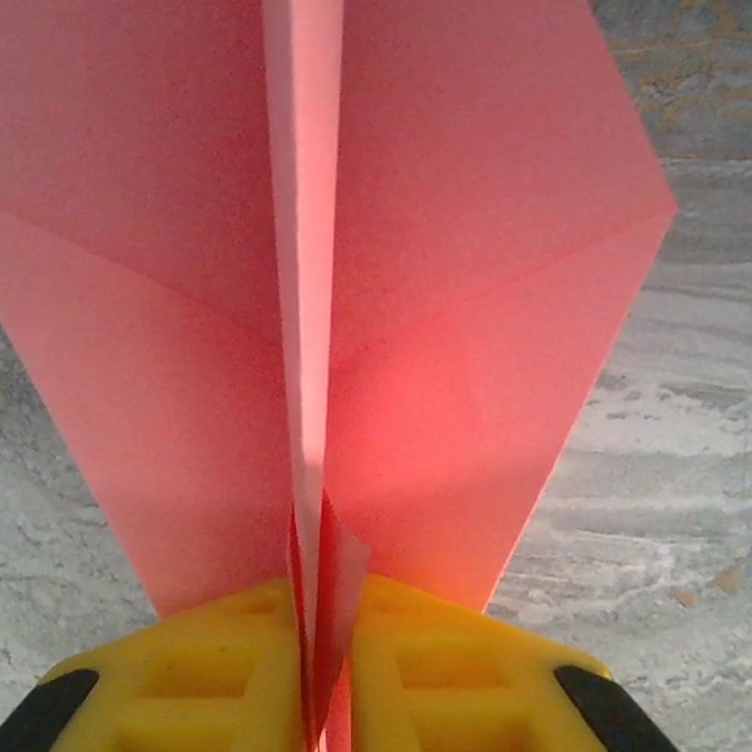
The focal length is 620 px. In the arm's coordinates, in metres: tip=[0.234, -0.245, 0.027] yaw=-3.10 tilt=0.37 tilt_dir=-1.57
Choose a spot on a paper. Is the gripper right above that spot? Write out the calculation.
Paper: pixel (378, 337)
Going straight down, the gripper lands at: (322, 575)
Gap right in the image ≈ 0.008 m
Gap up in the image ≈ 0.041 m
Image right, in the arm's axes = (cos(yaw), sin(yaw)) = (cos(-3.10), sin(-3.10)) = (-0.999, -0.042)
Image up, in the arm's axes = (-sin(yaw), cos(yaw)) = (0.042, -0.999)
Move = gap right × image right + gap up × image up = 0.008 × (-0.999, -0.042) + 0.041 × (0.042, -0.999) = (-0.006, -0.041) m
New position = tip + move = (0.234, -0.245) + (-0.006, -0.041) = (0.228, -0.286) m
Distance to move = √((-0.006)² + (-0.041)²) = 0.041 m
Lined up (within 0.02 m)? 0.041 ≥ 0.02, so no
